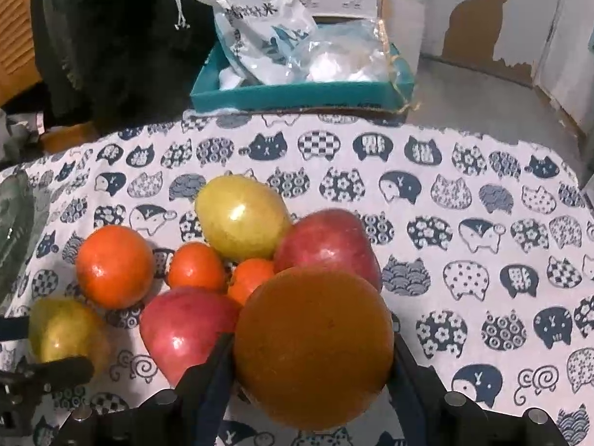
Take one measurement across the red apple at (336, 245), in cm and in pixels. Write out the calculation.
Actual size ≈ 5.2 cm
Edges: (284, 236), (373, 252)
Size in the image = √((373 − 284)² + (252 − 236)²) = 90 px
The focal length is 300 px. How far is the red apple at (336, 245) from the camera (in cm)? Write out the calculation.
Depth = focal length × actual size ÷ size in the image = 300 × 5.2 ÷ 90 = 17.3 cm
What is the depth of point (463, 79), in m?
1.10
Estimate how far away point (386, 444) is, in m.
0.16
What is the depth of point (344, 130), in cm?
28.0
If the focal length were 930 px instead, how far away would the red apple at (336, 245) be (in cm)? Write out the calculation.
Depth = focal length × actual size ÷ size in the image = 930 × 5.2 ÷ 90 = 53.7 cm
